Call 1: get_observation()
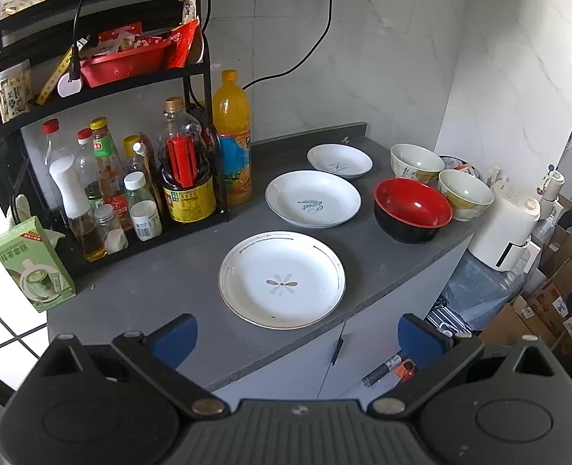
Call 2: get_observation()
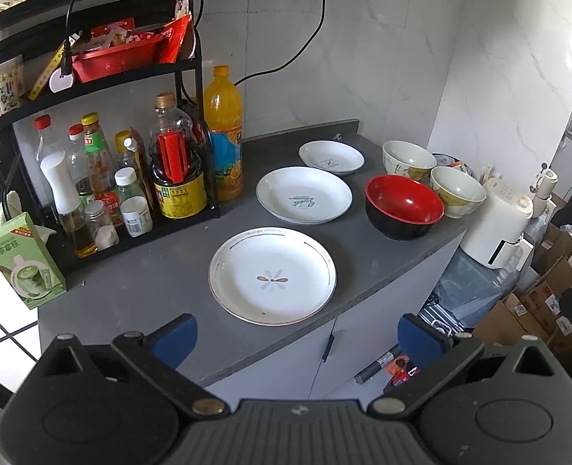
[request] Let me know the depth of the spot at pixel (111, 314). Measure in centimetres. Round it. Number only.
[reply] 44
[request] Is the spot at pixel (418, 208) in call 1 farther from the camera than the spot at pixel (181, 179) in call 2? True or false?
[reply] True
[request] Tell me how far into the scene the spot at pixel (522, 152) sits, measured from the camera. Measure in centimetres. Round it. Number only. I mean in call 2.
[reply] 95
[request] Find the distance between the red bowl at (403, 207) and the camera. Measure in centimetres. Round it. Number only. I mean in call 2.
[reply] 64
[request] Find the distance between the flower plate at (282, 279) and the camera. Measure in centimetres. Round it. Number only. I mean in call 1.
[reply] 51
